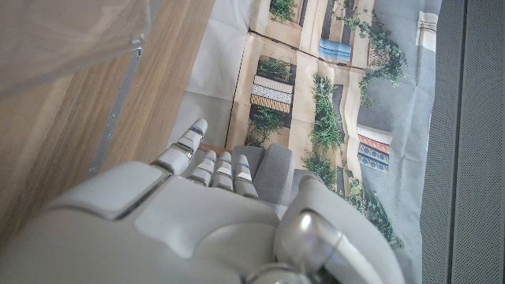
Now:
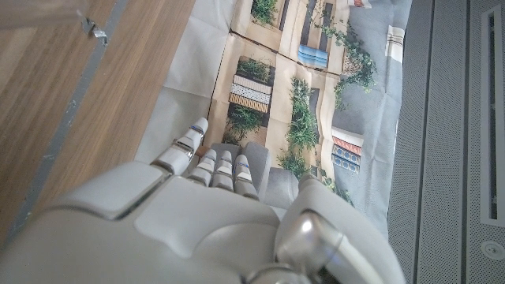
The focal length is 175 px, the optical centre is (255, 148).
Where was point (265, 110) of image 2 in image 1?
[287, 110]
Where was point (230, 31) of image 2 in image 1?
[249, 31]
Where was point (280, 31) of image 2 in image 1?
[300, 26]
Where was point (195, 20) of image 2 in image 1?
[214, 23]
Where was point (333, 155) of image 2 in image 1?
[359, 154]
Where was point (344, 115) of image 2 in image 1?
[370, 112]
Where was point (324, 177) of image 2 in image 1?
[351, 178]
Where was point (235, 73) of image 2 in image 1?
[255, 74]
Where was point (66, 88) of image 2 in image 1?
[107, 103]
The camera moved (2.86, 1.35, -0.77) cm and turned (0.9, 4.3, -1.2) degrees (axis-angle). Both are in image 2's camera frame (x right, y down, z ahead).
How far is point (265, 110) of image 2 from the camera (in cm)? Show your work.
Same point in image 1: (287, 110)
Lens distortion: small
Corrected for the turn = (287, 110) rotated by (-0.9, -4.3, 1.2) degrees = (274, 114)
Shift in x = 274 - 265 = 9 px, too small to triangulate
Depth ≈ 55.1 cm
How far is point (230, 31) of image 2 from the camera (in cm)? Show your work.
Same point in image 1: (249, 31)
Lens distortion: small, but non-square pixels can throw off triangulation
Depth ≈ 58.5 cm
